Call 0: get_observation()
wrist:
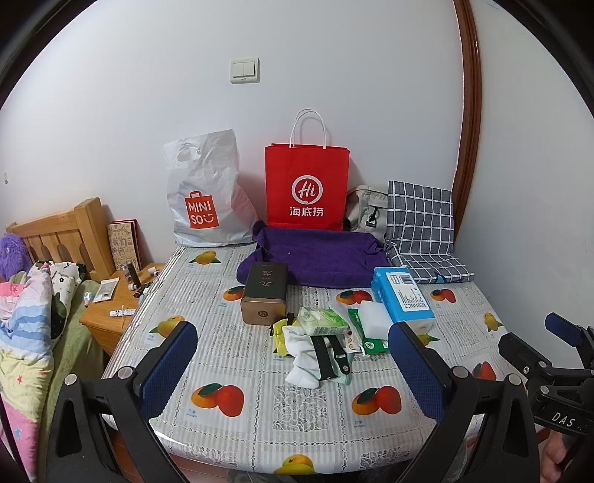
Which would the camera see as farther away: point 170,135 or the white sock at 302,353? Point 170,135
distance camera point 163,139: ~60.7 centimetres
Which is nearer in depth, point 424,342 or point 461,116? Point 424,342
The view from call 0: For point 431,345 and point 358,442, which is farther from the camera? Point 431,345
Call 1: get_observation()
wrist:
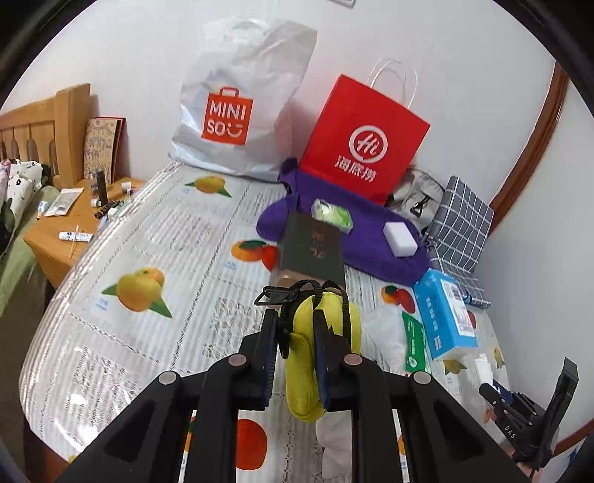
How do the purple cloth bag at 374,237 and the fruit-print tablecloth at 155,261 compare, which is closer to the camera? The fruit-print tablecloth
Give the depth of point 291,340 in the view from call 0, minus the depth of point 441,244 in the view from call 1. -15.3 centimetres
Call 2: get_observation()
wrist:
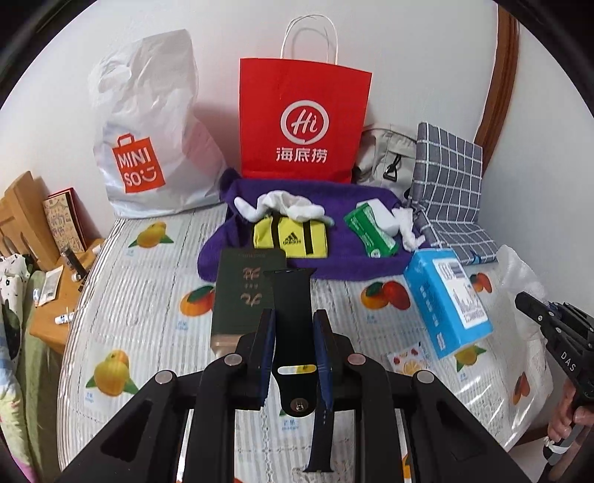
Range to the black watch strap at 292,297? ~12.7 centimetres
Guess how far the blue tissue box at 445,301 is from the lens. ~24.7 centimetres
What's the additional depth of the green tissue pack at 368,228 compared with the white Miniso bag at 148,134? ~12.9 centimetres
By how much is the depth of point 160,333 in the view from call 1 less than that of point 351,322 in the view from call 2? 8.8 centimetres
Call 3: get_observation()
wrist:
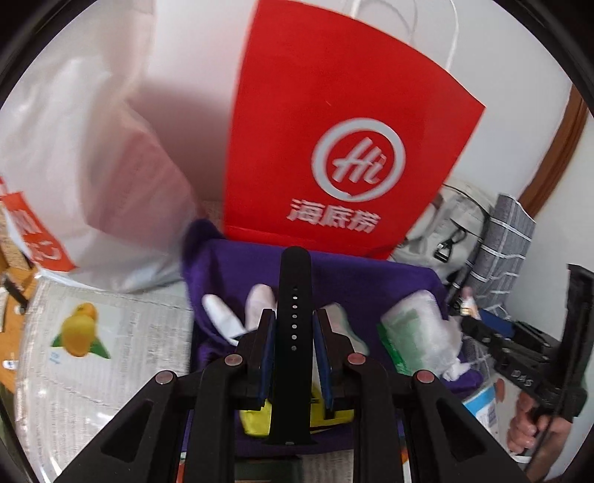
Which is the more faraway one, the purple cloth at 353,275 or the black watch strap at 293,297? The purple cloth
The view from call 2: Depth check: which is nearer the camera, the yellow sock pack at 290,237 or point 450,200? The yellow sock pack at 290,237
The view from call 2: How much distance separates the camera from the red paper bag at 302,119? ~34.5 centimetres
